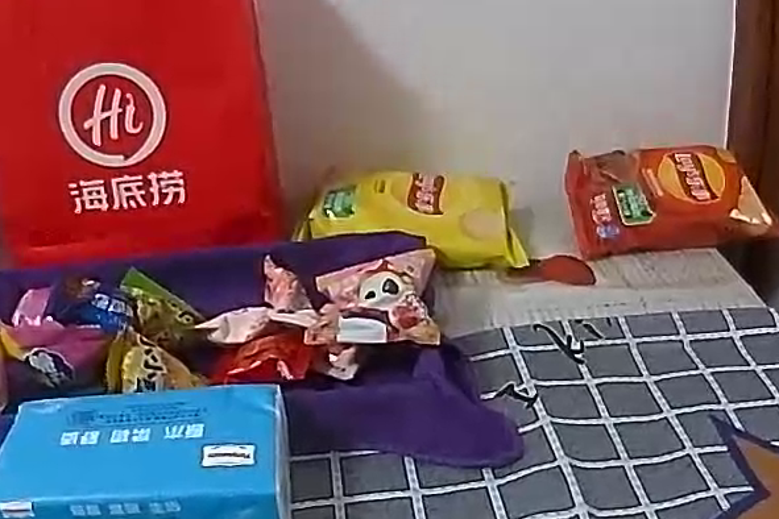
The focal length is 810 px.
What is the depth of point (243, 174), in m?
0.613
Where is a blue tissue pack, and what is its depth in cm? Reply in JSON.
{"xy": [145, 477], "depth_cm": 39.2}
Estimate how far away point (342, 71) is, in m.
0.689
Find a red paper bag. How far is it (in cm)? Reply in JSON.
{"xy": [115, 78], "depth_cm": 57.2}
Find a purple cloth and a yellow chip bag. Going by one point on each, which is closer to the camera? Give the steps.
Purple cloth: at (415, 399), depth ≈ 46.3 cm
Yellow chip bag: at (460, 215), depth ≈ 65.9 cm
Comparison: 46.3 < 65.9
Answer: purple cloth
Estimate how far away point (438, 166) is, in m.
0.738
